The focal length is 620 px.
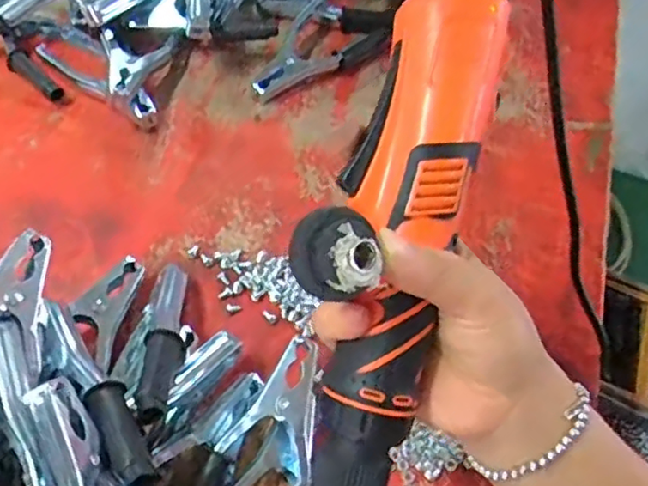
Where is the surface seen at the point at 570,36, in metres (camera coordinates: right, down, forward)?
(0.286, -0.240, 0.724)

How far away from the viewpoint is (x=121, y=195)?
544 mm

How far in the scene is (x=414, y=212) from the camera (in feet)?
0.812

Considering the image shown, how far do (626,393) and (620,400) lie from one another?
0.011 metres

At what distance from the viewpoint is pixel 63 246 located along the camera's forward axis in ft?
1.710

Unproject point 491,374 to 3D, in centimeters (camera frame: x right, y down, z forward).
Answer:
(6.9, 5.4, 25.6)

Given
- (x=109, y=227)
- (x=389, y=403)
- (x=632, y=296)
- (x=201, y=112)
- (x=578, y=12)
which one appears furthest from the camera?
(x=632, y=296)

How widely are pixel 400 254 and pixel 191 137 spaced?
39.4 centimetres

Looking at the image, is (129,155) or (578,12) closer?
(129,155)

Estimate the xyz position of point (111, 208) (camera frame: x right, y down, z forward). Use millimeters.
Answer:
(-184, -30, 538)

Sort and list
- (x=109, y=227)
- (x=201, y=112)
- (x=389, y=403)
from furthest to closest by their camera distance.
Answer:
1. (x=201, y=112)
2. (x=109, y=227)
3. (x=389, y=403)

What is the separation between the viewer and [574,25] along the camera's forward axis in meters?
0.730

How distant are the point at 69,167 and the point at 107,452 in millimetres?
310

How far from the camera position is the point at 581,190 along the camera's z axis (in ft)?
1.928

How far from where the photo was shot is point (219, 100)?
0.598 m

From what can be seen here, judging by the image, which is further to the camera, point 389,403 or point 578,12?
point 578,12

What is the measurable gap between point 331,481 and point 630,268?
5.757 ft

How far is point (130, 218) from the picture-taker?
1.748 feet

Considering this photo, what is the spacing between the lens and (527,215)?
0.559 meters

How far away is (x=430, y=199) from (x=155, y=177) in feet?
1.180

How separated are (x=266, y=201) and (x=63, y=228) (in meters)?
0.174

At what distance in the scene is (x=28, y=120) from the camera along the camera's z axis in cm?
57.3

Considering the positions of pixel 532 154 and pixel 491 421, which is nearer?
pixel 491 421
